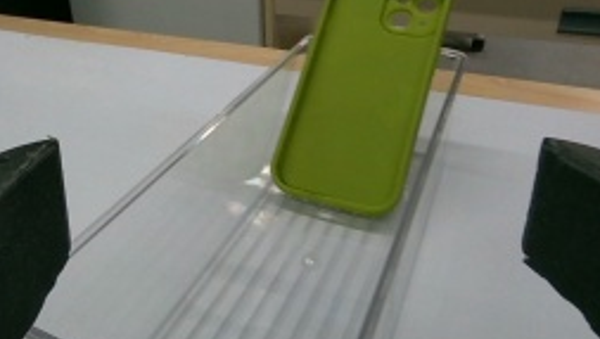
Measured from the camera, the spot at pixel [67, 93] is 425 mm away.
From where the picture was taken, the green phone case @ [361, 91] is about 314 mm away.
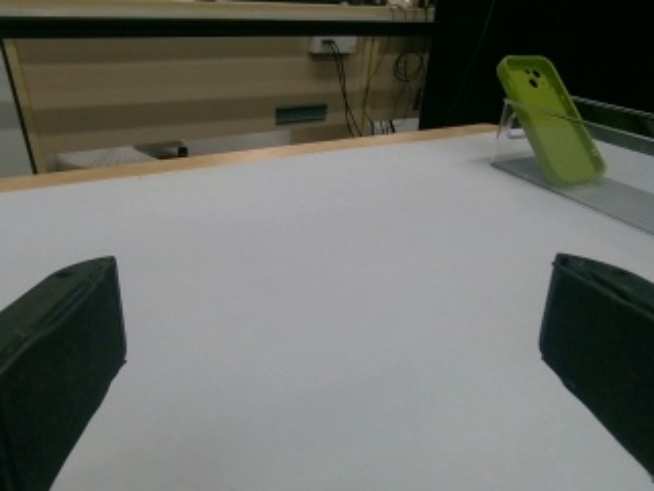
Measured from the camera, the green phone case @ [552, 119] is 456 mm away.
From where the picture was taken, the spot at pixel [150, 41] is about 1281 mm away.
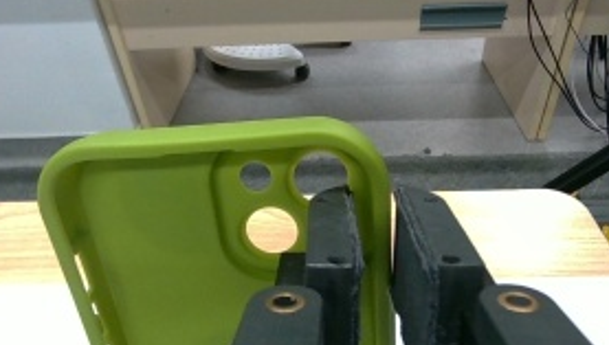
Measured from the camera, the green phone case @ [163, 253] is 128 mm away.
From where the picture was taken, the spot at pixel [25, 97] is about 1412 mm away.
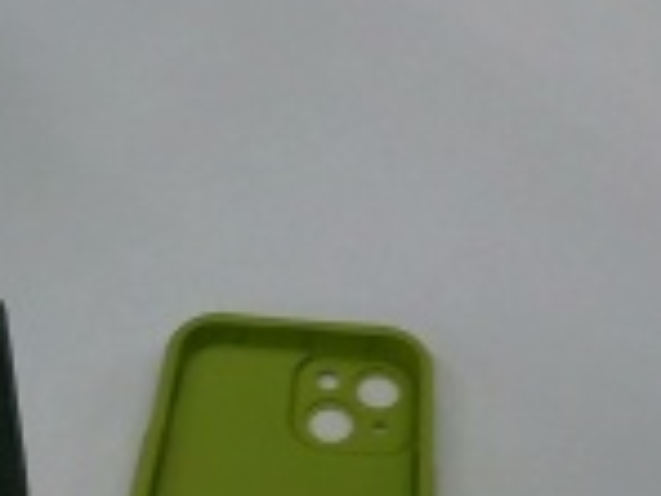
Measured from the camera, the spot at pixel [238, 288] is 309 mm away.
From where the picture was taken, the spot at pixel [556, 471] is about 264 mm away.
